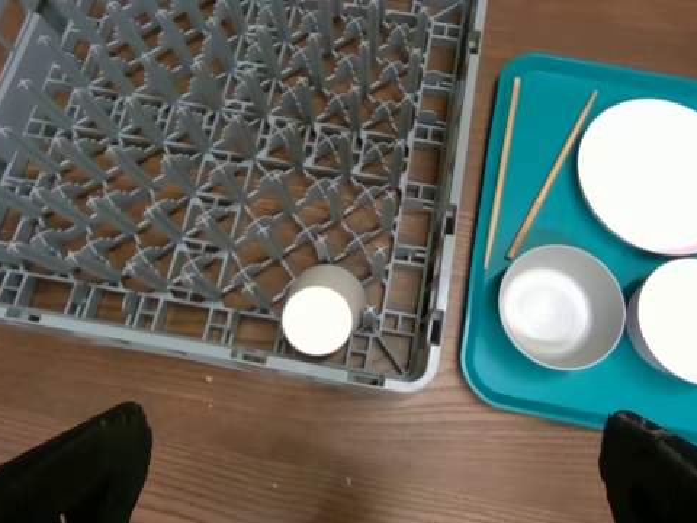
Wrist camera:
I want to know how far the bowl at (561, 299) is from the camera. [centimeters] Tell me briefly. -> 49 centimetres from the camera.
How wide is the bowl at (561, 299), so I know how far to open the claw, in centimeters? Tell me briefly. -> Close to 12 centimetres.
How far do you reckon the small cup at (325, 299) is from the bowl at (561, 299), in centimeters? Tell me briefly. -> Best guess: 26 centimetres.
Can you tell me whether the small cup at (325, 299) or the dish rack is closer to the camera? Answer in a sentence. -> The small cup is in front.
